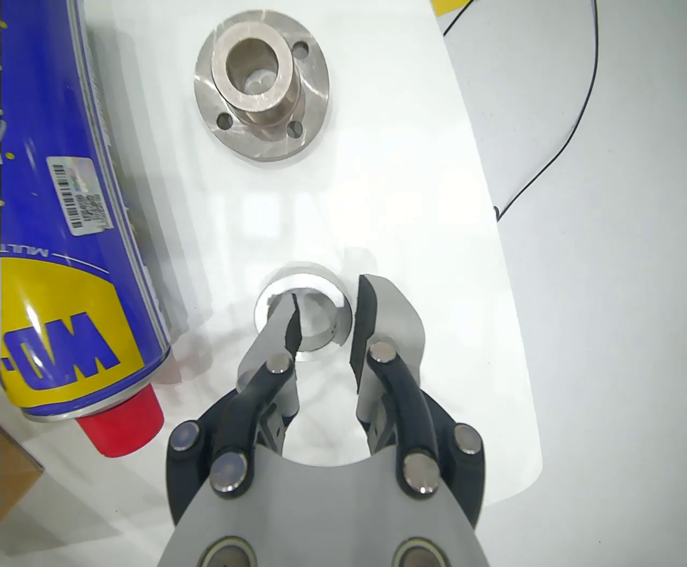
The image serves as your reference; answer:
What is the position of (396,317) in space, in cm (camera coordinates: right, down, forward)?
(2.1, 1.5, 9.7)

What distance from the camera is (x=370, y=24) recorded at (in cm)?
11.0

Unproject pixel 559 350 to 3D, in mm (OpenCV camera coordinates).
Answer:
(693, 230, 797)

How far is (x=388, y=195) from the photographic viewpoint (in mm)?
133

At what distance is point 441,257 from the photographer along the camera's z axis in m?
0.144

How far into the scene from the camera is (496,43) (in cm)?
57.2

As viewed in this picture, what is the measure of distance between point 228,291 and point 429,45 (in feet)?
0.518

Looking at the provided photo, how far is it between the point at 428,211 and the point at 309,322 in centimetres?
8.9

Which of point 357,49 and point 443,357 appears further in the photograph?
point 443,357

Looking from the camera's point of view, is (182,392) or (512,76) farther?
(512,76)

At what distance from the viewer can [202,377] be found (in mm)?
161

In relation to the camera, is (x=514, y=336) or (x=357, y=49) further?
(x=514, y=336)

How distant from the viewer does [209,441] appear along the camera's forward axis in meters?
0.068

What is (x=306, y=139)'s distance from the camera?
11.8 cm

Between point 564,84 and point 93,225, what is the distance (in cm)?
94.9

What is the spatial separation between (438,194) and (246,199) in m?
0.099

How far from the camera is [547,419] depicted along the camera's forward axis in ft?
2.854
